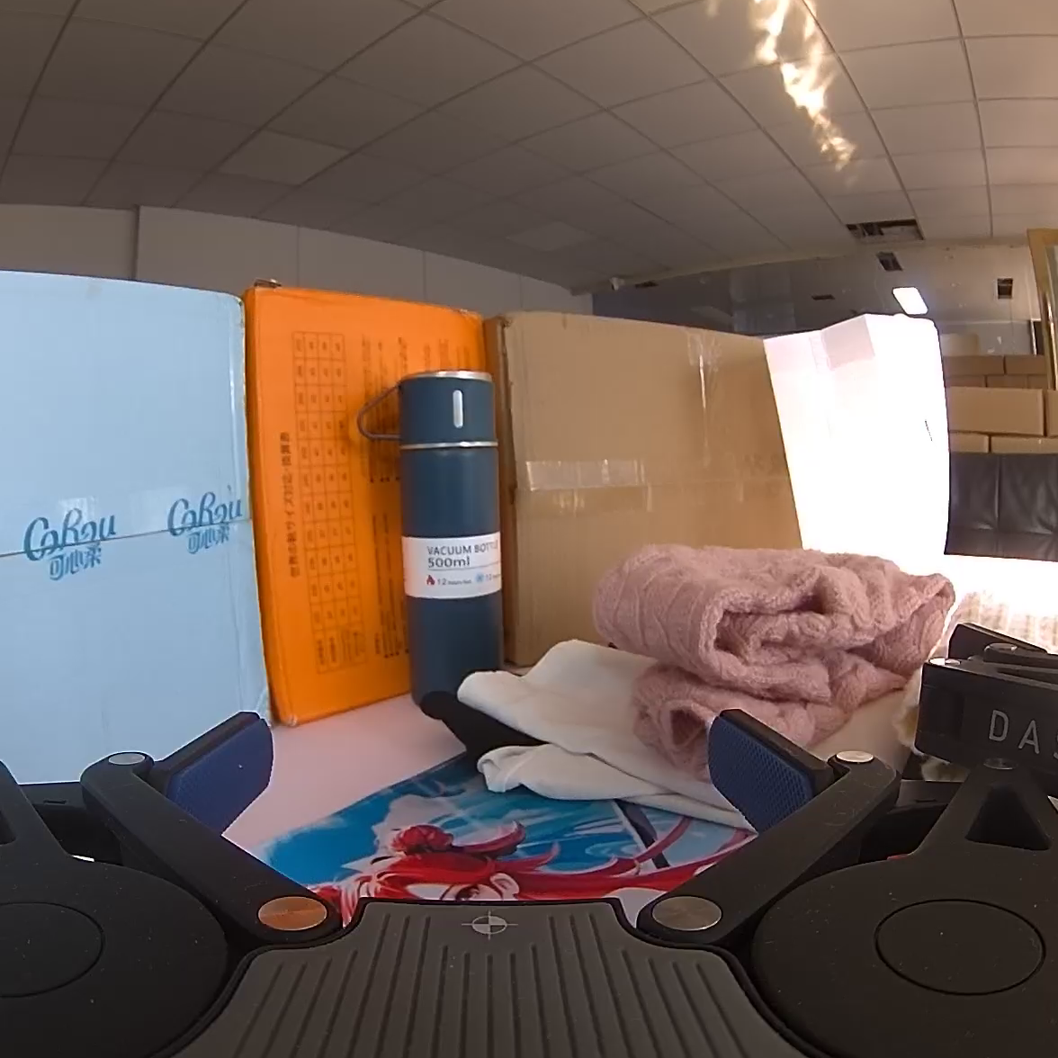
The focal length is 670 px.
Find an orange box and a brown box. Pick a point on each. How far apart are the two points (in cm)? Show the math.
Orange box: pixel (321, 354), depth ≈ 42.7 cm
Brown box: pixel (976, 411), depth ≈ 162.1 cm
Difference across the image ≈ 161.5 cm
Depth difference = 162.1 − 42.7 = 119.4 cm
Straight-line distance = √(difference across the image² + depth difference²) = √(161.5² + 119.4²) = 200.8 cm
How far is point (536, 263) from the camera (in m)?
5.16
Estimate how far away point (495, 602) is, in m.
0.45
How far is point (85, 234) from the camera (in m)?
3.14
